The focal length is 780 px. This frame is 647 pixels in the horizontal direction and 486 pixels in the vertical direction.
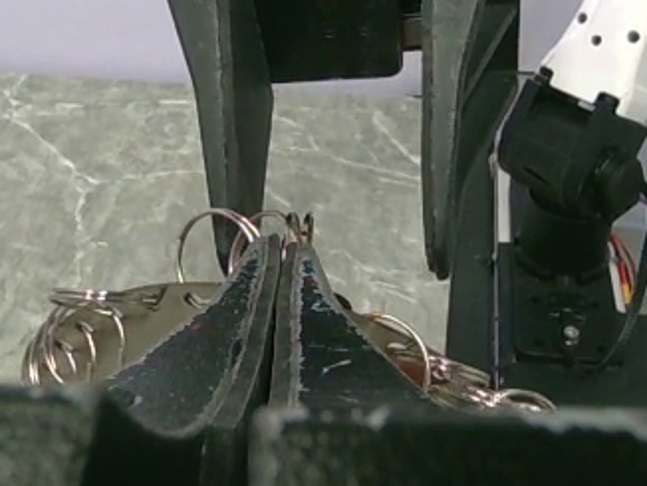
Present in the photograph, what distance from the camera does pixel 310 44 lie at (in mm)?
216

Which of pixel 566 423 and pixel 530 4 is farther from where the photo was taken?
pixel 530 4

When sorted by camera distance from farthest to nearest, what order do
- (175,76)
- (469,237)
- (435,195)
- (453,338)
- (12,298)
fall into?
(175,76) → (469,237) → (12,298) → (453,338) → (435,195)

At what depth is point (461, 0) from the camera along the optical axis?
6.33 inches

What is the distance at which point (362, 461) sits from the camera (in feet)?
0.109

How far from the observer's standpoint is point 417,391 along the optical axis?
8.3 cm

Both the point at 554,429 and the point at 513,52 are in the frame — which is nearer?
the point at 554,429

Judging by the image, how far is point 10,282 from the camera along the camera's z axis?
0.599 m

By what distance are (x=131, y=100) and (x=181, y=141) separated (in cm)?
10.3

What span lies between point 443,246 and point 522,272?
1.394ft

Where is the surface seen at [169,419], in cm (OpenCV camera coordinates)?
(-1.4, 1.6, 7.2)

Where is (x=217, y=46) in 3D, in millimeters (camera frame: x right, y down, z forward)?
(-24, -44, 170)

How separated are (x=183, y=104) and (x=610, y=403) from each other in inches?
19.72

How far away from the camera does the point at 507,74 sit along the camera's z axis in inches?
8.60

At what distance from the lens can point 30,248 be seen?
62.8cm

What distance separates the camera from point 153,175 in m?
0.699

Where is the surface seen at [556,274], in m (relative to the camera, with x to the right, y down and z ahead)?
(0.167, 0.022, 0.562)

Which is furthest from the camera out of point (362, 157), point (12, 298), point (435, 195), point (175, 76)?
point (175, 76)

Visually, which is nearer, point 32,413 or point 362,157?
point 32,413

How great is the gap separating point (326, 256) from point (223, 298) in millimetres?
497

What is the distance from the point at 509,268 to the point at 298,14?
1.333ft

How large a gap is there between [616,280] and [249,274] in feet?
1.633

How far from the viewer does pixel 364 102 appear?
784mm
